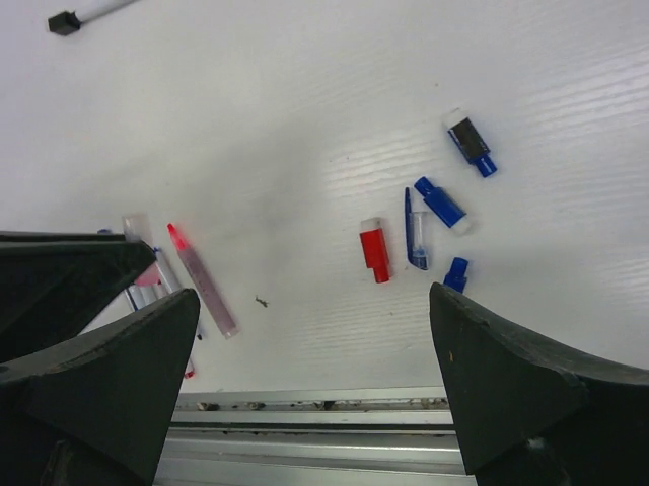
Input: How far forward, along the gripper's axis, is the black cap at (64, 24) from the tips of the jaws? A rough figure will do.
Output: 28 cm
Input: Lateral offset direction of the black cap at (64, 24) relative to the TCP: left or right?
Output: left
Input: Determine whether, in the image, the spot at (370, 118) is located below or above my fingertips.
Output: above
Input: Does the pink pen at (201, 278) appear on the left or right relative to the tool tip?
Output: left
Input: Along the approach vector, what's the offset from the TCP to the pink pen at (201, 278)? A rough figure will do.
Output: 11 cm
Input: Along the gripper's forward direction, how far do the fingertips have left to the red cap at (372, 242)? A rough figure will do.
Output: 8 cm
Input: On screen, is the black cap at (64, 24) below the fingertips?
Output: no
